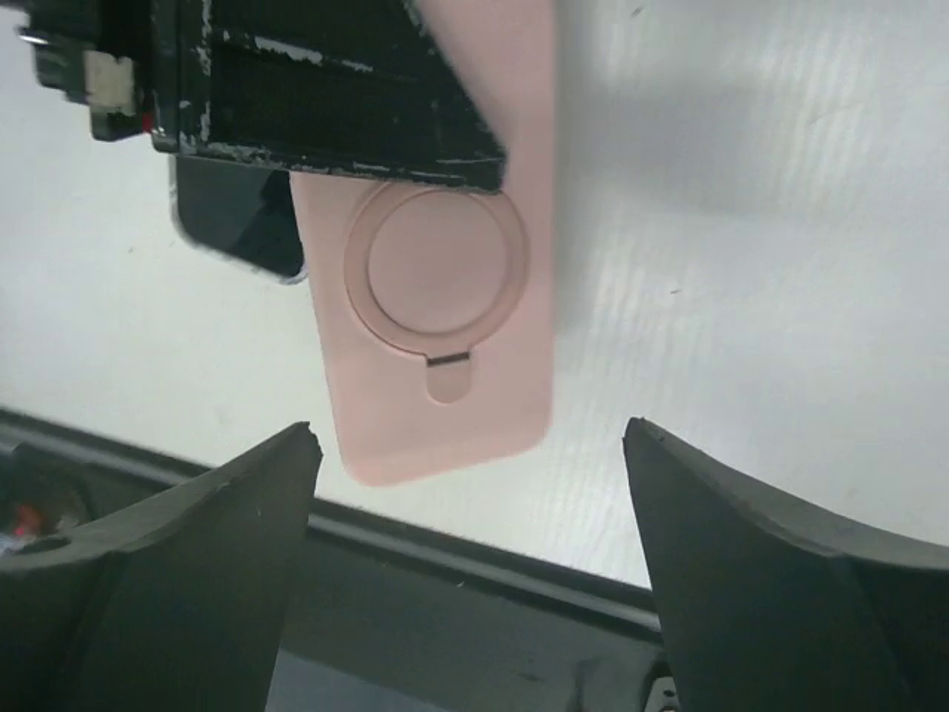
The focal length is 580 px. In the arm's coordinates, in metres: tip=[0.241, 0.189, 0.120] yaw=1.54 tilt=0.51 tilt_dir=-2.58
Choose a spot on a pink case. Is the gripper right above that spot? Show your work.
Pink case: pixel (433, 281)
Going straight down, the gripper lands at: (517, 351)
Gap right in the image ~ -0.023 m
Gap up in the image ~ 0.027 m
Image right, in the arm's axes = (cos(yaw), sin(yaw)) = (cos(1.54), sin(1.54)) = (0.031, 1.000)
Image up, in the arm's axes = (-sin(yaw), cos(yaw)) = (-1.000, 0.031)
Move = gap right * image right + gap up * image up = -0.023 * (0.031, 1.000) + 0.027 * (-1.000, 0.031) = (-0.028, -0.022) m
Target = tip + move = (0.241, 0.189) + (-0.028, -0.022) = (0.213, 0.167) m
Length of the move = sqrt((-0.028)**2 + (-0.022)**2) = 0.036 m
Lined up (within 0.02 m)? 0.036 >= 0.02, so no
